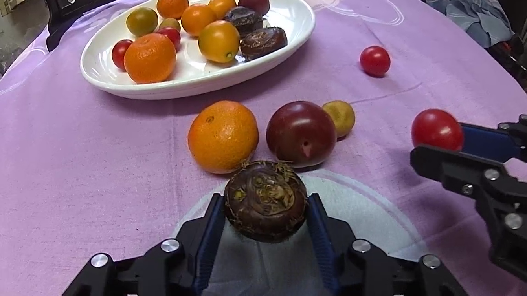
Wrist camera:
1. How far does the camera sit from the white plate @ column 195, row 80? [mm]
It's roughly 148 mm from the lens.
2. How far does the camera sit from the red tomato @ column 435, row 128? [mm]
It's roughly 102 mm from the lens.
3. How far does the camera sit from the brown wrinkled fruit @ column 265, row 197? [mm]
It's roughly 107 mm from the lens.
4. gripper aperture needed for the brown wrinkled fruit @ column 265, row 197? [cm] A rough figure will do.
I'd put it at 4 cm.
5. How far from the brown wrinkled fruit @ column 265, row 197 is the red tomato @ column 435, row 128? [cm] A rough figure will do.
Around 9 cm.
